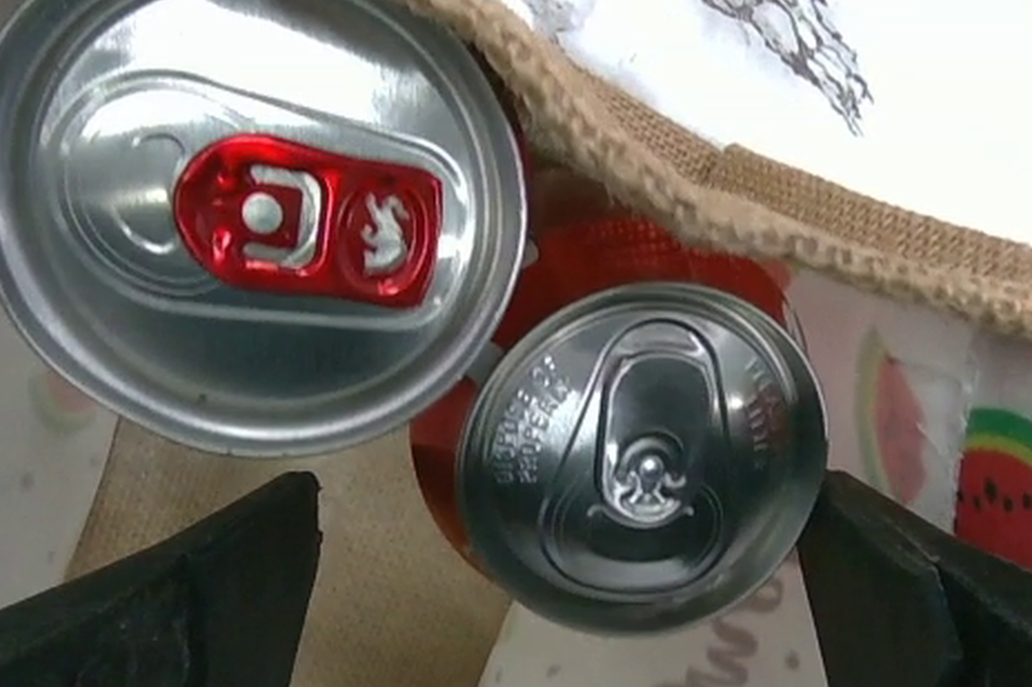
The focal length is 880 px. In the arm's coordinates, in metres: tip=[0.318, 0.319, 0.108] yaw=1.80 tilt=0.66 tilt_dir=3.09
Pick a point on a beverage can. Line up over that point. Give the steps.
Beverage can: at (641, 452)
Going straight down, the gripper lands at: (558, 485)
Gap right in the picture ≈ 0.007 m
Gap up in the picture ≈ 0.015 m
Picture right, in the arm's axes = (cos(yaw), sin(yaw)) = (cos(1.80), sin(1.80)) = (-0.227, 0.974)
Picture up, in the arm's axes = (-sin(yaw), cos(yaw)) = (-0.974, -0.227)
Move = gap right × picture right + gap up × picture up = 0.007 × (-0.227, 0.974) + 0.015 × (-0.974, -0.227) = (-0.016, 0.003) m
New position = tip + move = (0.318, 0.319) + (-0.016, 0.003) = (0.302, 0.322) m
Length of the move = √((-0.016)² + 0.003²) = 0.016 m
Already lined up (within 0.02 m)? 0.016 < 0.02, so yes
